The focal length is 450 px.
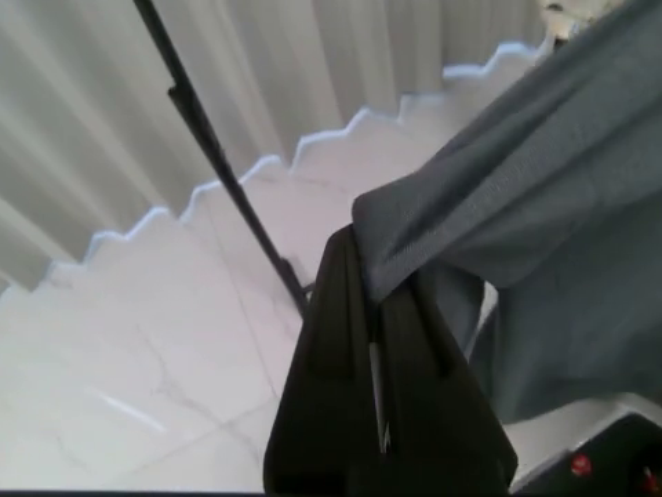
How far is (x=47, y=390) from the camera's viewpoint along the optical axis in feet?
4.04

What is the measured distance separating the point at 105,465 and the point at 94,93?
952 millimetres

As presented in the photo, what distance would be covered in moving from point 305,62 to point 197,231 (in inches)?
24.95

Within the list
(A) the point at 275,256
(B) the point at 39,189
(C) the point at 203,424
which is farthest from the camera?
(B) the point at 39,189

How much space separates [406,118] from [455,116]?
0.17 m

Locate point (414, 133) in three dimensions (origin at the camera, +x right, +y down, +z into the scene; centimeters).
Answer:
(28.4, -39.2, 153.1)

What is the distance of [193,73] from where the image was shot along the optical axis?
4.049 ft

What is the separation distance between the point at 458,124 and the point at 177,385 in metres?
1.19

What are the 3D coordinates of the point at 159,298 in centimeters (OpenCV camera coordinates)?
(-52.0, 15.3, 134.1)

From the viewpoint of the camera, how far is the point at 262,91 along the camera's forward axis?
134.3 centimetres

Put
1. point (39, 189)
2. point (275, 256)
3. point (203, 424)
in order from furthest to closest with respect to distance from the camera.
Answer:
point (39, 189) > point (203, 424) > point (275, 256)

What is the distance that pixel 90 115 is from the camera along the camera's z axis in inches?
46.60

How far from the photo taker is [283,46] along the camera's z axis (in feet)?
4.28

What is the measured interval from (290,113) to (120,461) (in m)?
1.11

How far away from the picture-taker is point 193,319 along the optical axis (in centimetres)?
127.7

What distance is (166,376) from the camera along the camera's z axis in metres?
1.19

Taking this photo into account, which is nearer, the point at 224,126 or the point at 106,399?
the point at 106,399

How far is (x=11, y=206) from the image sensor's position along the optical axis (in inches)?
48.61

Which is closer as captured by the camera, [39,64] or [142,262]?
[39,64]

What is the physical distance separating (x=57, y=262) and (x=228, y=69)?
2.816 feet

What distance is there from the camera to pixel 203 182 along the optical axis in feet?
5.11

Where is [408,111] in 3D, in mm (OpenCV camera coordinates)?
(276, -487, 1592)

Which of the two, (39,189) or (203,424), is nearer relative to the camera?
(203,424)
